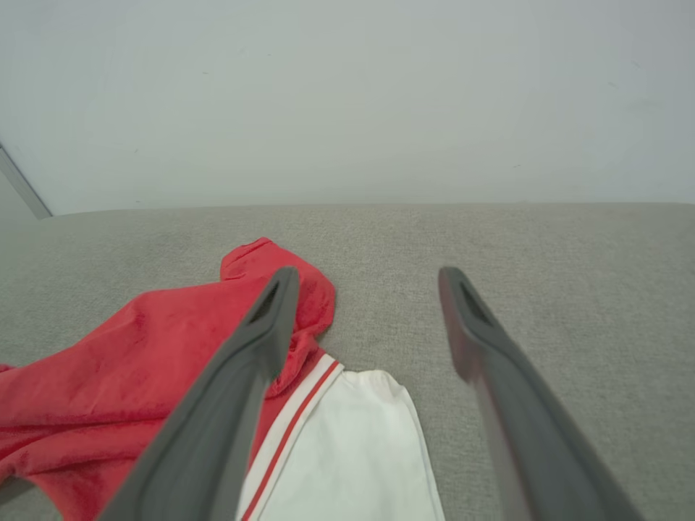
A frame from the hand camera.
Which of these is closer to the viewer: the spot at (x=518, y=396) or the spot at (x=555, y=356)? The spot at (x=518, y=396) and the spot at (x=555, y=356) differ in depth, and the closer of them is the spot at (x=518, y=396).
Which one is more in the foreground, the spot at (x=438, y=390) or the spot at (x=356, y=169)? Of the spot at (x=356, y=169) and the spot at (x=438, y=390), the one nearer the lens is the spot at (x=438, y=390).
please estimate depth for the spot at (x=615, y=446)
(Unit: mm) The depth of the spot at (x=615, y=446) is 188 mm.
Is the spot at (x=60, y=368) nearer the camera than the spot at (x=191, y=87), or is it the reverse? When the spot at (x=60, y=368) and the spot at (x=191, y=87) are compared by distance to the camera, the closer is the spot at (x=60, y=368).
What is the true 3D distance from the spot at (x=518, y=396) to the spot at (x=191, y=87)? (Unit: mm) In the real scene, the spot at (x=518, y=396) and the spot at (x=191, y=87) are separated by 670 mm, point to point.
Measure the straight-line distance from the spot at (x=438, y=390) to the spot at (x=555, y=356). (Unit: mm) Taking depth into account, the spot at (x=438, y=390) and the spot at (x=555, y=356) are 86 mm apart.
